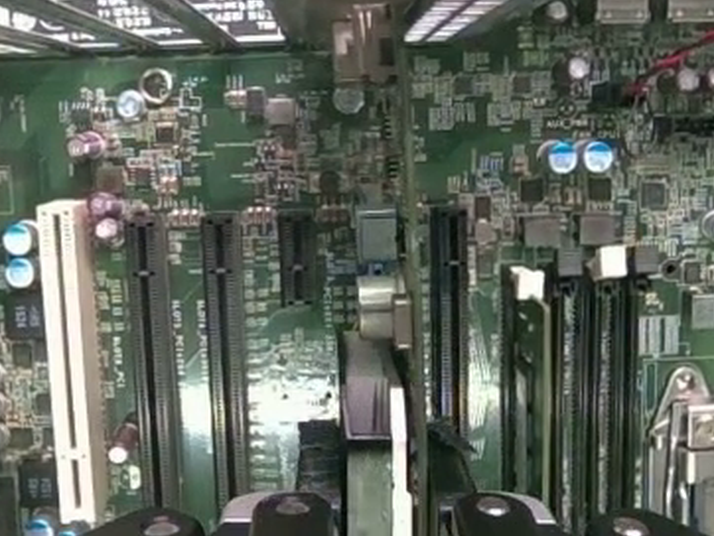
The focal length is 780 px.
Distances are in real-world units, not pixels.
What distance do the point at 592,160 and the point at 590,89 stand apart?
20 mm

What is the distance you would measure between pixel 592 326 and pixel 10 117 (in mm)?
168

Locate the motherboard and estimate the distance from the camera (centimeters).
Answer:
(659,174), 21.3 centimeters

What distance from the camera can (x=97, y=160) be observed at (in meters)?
0.21

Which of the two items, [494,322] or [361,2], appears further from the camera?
[494,322]

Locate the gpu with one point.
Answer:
(377, 373)

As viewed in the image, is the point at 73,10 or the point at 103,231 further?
the point at 103,231

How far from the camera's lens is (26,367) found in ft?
0.71

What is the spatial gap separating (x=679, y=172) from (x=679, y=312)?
39mm

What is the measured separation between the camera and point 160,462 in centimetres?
22.1

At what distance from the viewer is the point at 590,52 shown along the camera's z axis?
204 mm

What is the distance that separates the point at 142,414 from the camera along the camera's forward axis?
0.22 meters

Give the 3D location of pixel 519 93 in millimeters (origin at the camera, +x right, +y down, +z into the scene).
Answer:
(44, -47, 207)

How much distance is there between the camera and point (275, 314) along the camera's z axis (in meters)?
0.22

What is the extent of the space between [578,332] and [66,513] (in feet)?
0.48

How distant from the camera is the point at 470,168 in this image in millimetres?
211

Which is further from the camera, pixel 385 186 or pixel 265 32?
pixel 385 186

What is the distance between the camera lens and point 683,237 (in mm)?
216

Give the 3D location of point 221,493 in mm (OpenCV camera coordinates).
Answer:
(-38, 63, 224)
